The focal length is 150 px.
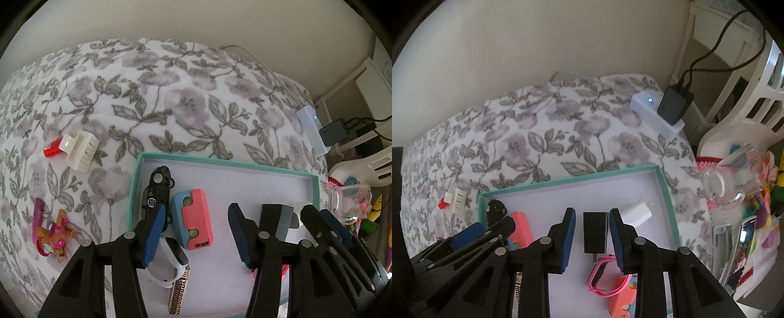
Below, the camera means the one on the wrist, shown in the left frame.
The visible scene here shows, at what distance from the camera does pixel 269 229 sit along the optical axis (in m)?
0.167

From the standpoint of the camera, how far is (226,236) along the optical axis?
182 mm

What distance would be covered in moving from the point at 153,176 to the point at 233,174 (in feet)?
0.358

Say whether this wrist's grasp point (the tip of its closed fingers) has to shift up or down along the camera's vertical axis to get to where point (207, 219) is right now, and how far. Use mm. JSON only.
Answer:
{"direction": "down", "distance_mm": 24}

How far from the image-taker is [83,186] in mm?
163

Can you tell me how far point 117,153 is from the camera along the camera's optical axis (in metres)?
0.183

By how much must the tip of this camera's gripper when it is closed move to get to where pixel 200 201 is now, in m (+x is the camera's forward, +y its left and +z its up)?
(0.036, -0.007, -0.003)

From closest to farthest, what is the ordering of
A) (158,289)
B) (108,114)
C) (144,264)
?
(144,264) → (158,289) → (108,114)

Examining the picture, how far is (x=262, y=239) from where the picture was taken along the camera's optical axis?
70 mm

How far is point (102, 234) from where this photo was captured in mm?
155

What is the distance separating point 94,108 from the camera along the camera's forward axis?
0.190m

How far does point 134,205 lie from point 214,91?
0.219m

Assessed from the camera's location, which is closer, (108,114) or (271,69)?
(108,114)

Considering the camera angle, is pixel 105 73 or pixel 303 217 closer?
pixel 303 217

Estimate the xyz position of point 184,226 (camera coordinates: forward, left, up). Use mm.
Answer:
(158, 13, -65)

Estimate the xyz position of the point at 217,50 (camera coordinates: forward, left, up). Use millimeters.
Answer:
(275, -53, 283)

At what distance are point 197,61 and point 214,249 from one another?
0.331 m

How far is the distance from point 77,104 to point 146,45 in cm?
20.2

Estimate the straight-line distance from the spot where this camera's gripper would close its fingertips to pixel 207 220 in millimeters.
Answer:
44

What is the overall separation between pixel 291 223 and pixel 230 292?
13.6 cm

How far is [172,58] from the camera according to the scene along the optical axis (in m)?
0.242

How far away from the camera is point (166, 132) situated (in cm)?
19.8

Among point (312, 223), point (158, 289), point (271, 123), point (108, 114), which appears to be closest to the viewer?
point (312, 223)

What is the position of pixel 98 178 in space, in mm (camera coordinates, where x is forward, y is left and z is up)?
(171, 129, -13)

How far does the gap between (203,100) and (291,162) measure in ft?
0.632

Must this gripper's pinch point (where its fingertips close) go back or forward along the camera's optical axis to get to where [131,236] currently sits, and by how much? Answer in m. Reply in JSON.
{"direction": "back", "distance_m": 0.057}
